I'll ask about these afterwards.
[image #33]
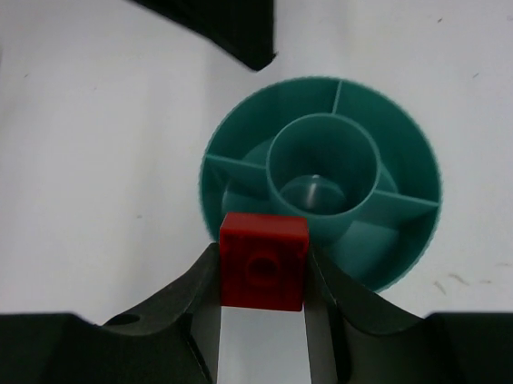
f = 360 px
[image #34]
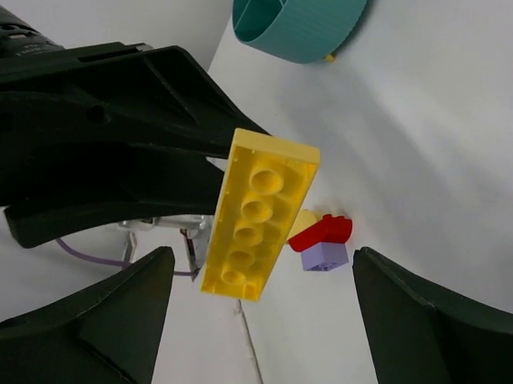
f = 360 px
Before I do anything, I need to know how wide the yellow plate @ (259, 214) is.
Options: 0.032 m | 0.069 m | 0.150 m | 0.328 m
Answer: 0.032 m
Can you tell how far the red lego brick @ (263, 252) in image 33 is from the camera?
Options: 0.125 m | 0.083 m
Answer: 0.125 m
